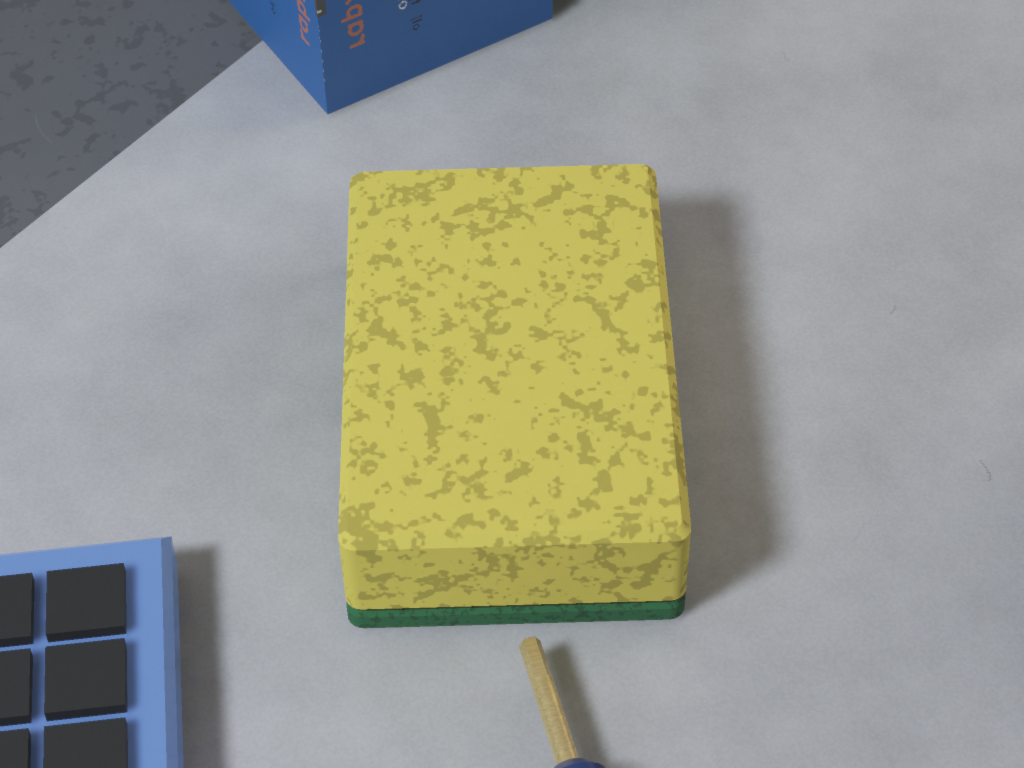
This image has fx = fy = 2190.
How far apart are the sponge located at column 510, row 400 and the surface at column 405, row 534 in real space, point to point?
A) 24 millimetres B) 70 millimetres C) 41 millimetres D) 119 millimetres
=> C
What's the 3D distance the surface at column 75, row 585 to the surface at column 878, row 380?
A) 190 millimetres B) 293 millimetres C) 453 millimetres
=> A
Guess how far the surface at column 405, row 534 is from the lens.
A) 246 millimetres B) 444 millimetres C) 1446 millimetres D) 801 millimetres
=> B
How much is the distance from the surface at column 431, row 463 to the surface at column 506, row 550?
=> 26 millimetres.
